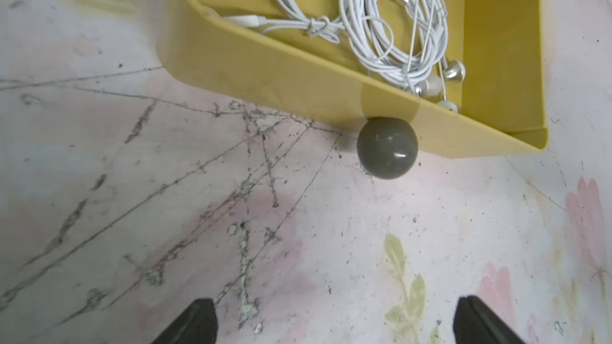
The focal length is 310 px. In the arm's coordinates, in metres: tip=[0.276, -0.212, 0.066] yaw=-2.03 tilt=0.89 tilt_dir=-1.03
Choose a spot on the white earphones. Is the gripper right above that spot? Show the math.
White earphones: at (377, 4)
Going straight down, the gripper lands at: (272, 287)
Error right in the image ≈ 0.056 m
Error up in the image ≈ 0.150 m
Image right, in the arm's axes = (cos(yaw), sin(yaw)) = (cos(-2.03), sin(-2.03)) = (-0.443, -0.896)
Image up, in the arm's axes = (-sin(yaw), cos(yaw)) = (0.896, -0.443)
Move = error right × image right + error up × image up = 0.056 × (-0.443, -0.896) + 0.150 × (0.896, -0.443) = (0.110, -0.117) m
Goal = tip + move = (0.276, -0.212) + (0.110, -0.117) = (0.386, -0.329) m
Length of the move = √(0.110² + (-0.117)²) = 0.161 m
Lined up (within 0.02 m)? 0.161 ≥ 0.02, so no
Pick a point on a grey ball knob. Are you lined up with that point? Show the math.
Grey ball knob: at (386, 146)
Going straight down, the gripper lands at: (272, 287)
Error right in the image ≈ 0.033 m
Error up in the image ≈ 0.057 m
Image right, in the arm's axes = (cos(yaw), sin(yaw)) = (cos(-2.03), sin(-2.03)) = (-0.443, -0.896)
Image up, in the arm's axes = (-sin(yaw), cos(yaw)) = (0.896, -0.443)
Move = error right × image right + error up × image up = 0.033 × (-0.443, -0.896) + 0.057 × (0.896, -0.443) = (0.036, -0.055) m
Goal = tip + move = (0.276, -0.212) + (0.036, -0.055) = (0.312, -0.267) m
Length of the move = √(0.036² + (-0.055)²) = 0.066 m
Lined up (within 0.02 m)? 0.066 ≥ 0.02, so no
